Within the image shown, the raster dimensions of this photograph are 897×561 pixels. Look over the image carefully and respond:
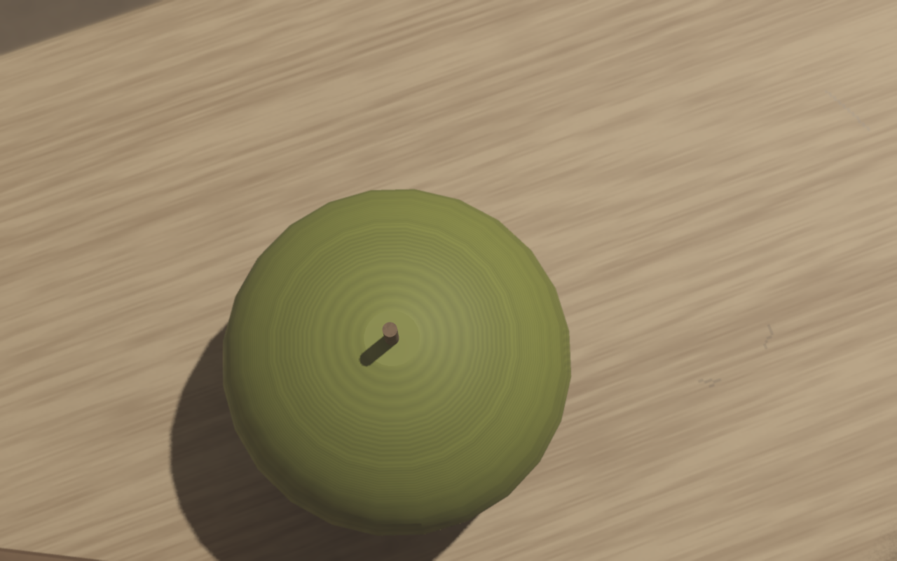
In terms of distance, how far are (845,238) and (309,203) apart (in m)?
0.120

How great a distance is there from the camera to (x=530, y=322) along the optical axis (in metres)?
0.245

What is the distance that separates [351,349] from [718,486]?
0.327ft

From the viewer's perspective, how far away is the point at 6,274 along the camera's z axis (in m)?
0.300

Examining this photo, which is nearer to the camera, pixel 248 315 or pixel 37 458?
pixel 248 315

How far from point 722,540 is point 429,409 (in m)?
0.089

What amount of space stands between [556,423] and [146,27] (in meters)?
0.135

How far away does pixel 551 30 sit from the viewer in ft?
1.023

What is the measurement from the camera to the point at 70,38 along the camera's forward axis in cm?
31.1

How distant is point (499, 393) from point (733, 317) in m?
0.082

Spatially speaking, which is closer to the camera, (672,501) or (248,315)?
(248,315)

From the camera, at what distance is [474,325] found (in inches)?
9.37

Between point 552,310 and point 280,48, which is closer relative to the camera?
point 552,310

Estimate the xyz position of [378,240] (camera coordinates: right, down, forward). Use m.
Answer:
(-0.013, -0.007, 0.243)

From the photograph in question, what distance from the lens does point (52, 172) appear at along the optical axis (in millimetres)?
305

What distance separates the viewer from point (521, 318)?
24.4 centimetres

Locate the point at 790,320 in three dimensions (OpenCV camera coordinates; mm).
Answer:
(75, 9, 299)

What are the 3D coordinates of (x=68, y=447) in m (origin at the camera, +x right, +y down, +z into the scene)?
(-0.082, 0.036, 0.293)

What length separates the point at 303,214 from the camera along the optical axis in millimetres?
303

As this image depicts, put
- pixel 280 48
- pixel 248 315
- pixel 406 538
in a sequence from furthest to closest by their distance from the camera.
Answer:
pixel 280 48
pixel 406 538
pixel 248 315

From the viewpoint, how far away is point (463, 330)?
23.7 centimetres

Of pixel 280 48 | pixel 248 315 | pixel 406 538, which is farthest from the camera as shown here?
pixel 280 48
